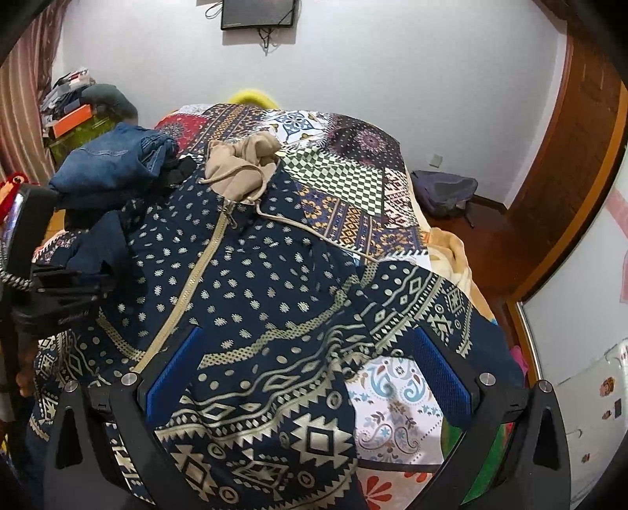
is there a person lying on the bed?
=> no, there's nobody lying on it.
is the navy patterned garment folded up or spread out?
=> it's spread out loosely across the bed.
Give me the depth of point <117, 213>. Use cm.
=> 27.7 centimeters.
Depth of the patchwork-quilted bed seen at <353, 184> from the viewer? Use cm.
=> 51.9 centimeters.
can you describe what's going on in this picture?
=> a dark navy patterned garment with a tan hood is spread out over a bed with a colorful patchwork cover, and there's a pile of clothes next to it. black gripper jaws with blue pads reach in from the bottom of the view. behind the bed are a plain pale wall, a wooden door and a dark bag on the floor.
